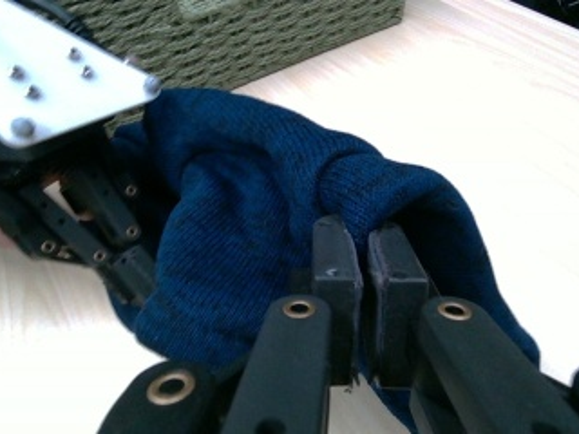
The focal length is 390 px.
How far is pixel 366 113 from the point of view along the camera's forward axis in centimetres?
32.9

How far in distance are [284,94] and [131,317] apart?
0.23 m

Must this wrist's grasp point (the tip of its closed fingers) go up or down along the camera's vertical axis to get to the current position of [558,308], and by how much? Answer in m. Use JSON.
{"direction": "down", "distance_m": 0.045}

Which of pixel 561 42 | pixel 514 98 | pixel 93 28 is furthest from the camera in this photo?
pixel 561 42

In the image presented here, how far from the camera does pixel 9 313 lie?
24.7 cm

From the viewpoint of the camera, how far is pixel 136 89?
6.42 inches

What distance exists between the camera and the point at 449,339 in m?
0.06

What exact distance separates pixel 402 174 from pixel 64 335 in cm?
22.3

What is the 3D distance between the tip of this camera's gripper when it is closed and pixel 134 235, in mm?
136

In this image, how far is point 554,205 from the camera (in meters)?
0.25

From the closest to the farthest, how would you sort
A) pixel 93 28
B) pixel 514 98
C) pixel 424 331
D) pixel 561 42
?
pixel 424 331 → pixel 93 28 → pixel 514 98 → pixel 561 42

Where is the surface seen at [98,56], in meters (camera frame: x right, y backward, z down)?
(-0.074, -0.158, -0.063)

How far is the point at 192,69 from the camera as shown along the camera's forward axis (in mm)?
332

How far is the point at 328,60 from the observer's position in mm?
384

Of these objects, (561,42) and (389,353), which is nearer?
(389,353)

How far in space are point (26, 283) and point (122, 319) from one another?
0.08m

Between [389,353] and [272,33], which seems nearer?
[389,353]

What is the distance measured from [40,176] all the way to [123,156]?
42 millimetres

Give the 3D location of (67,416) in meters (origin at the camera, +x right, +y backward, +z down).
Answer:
(-0.112, -0.206, 0.102)

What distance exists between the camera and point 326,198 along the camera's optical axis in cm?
11.0

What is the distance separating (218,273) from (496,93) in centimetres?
30.9

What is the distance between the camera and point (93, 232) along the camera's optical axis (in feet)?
0.67

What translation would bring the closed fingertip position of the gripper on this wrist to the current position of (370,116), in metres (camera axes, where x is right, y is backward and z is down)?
(0.052, -0.213, -0.090)

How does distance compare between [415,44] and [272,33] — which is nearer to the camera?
[272,33]

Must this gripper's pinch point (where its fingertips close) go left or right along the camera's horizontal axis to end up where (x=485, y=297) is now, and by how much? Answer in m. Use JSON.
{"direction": "right", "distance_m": 0.043}

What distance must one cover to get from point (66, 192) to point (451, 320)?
0.649 ft

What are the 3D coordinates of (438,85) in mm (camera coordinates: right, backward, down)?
(134, -344, -118)
